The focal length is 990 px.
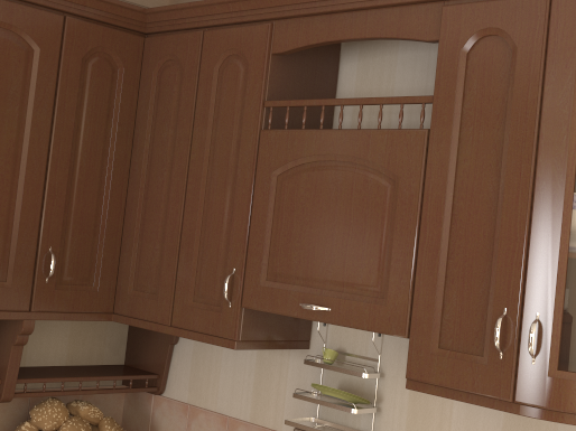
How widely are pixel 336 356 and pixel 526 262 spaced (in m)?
0.87

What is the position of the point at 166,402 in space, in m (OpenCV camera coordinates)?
(-0.42, 0.65, 3.49)

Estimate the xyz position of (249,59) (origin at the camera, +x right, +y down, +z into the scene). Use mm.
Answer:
(-113, -454, 2888)

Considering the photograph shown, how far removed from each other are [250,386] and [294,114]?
35.5 inches

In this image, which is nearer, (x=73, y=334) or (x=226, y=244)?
(x=226, y=244)

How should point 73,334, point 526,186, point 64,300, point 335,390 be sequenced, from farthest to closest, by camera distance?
point 73,334, point 64,300, point 335,390, point 526,186

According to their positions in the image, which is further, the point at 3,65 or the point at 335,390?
the point at 3,65

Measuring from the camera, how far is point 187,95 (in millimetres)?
3079

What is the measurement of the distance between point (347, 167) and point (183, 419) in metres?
1.27

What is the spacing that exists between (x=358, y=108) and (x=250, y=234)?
0.52 metres

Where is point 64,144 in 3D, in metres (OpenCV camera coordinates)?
(-0.69, -0.22, 3.08)

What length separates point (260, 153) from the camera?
282cm

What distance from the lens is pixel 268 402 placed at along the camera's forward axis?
3.14 m

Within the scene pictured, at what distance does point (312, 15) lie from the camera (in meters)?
2.74

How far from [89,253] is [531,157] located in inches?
61.1

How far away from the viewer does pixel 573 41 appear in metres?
2.15

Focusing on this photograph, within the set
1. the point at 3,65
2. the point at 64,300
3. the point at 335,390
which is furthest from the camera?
the point at 64,300

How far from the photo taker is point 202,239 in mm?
2980

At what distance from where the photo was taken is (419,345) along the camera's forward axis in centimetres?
236

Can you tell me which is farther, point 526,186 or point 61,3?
point 61,3

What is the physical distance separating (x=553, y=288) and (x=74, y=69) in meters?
1.68

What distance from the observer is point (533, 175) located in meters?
2.19

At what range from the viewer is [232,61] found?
2.95 meters
